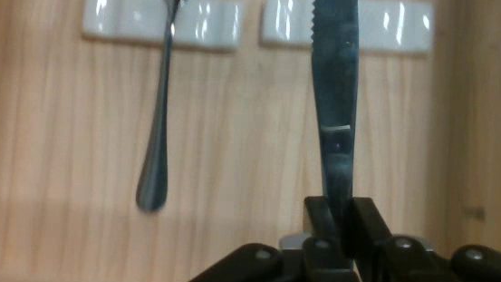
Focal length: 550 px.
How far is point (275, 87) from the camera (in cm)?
38.7
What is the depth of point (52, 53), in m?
0.41
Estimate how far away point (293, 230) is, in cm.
37.1
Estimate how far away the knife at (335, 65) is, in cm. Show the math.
Physical span: about 1.5 cm
Opposite edges: (313, 65), (358, 65)
Span in the image = 358 - 313 = 45 px
Distance = focal length * physical span / span in the image = 550 * 1.5 / 45 = 18.3 cm
